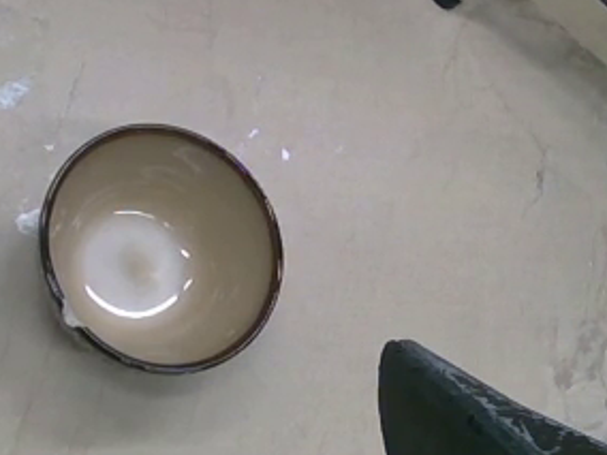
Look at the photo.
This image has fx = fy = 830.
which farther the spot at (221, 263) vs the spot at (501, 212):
the spot at (501, 212)
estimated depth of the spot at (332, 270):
0.467 meters
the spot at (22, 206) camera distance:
0.390 meters
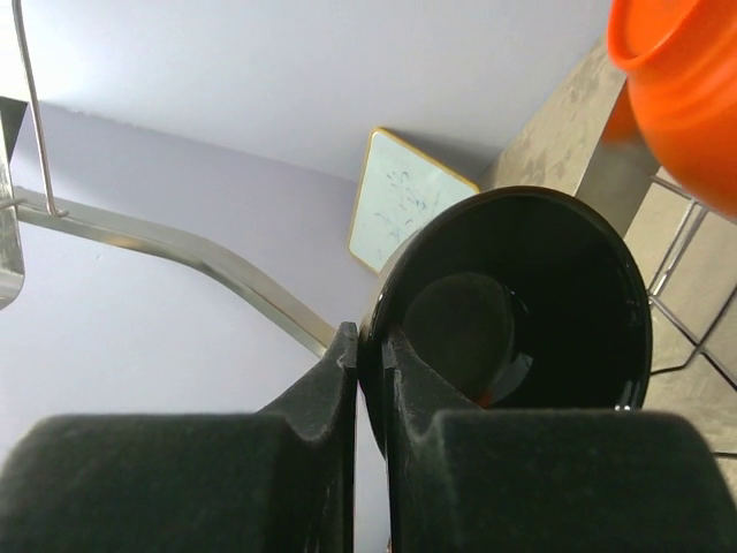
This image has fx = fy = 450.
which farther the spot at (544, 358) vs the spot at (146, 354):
the spot at (146, 354)
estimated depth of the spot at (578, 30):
0.414 meters
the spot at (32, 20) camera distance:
0.663 meters
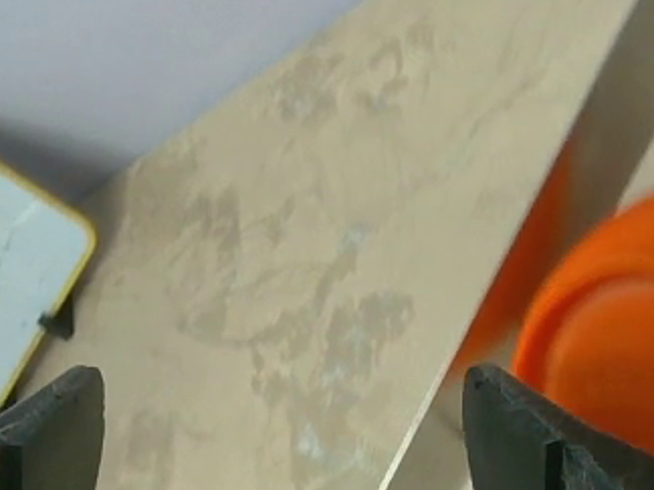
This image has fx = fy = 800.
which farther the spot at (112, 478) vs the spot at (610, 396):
the spot at (112, 478)
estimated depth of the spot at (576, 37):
0.313 meters
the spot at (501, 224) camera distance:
0.318 meters
